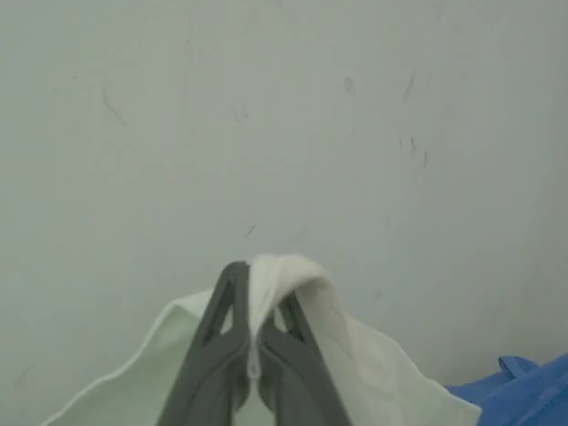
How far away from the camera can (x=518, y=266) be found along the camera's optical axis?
511 mm

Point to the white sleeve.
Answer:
(381, 404)

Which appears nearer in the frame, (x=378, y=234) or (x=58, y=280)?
(x=58, y=280)

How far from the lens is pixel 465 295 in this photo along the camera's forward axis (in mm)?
494

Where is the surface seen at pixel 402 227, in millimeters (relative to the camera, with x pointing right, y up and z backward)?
(112, -14, -434)

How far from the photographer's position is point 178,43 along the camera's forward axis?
0.313 meters

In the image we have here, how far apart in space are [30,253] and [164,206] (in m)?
0.103

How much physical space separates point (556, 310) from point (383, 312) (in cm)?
25.5

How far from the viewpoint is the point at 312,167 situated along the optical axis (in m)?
0.381

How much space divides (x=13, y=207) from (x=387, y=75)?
306 millimetres

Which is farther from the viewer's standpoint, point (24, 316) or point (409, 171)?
point (409, 171)

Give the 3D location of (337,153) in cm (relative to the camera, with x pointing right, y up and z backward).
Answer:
(4.5, 5.0, -38.5)

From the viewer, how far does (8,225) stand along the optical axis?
0.316 metres

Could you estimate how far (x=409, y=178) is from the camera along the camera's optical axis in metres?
0.418

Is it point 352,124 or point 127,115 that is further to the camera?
point 352,124

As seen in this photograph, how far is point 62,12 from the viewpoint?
0.931ft

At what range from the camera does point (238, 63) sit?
33.2 centimetres

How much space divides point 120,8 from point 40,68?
66 mm
